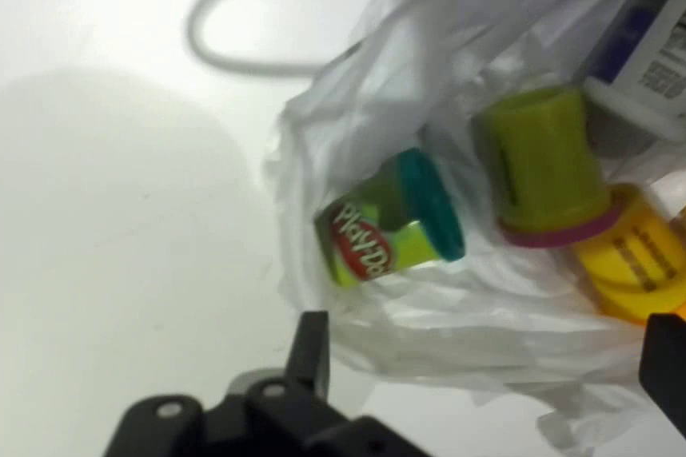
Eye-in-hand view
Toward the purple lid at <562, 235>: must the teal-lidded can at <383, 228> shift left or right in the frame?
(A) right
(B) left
(A)

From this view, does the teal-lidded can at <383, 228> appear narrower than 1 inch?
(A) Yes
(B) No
(B)

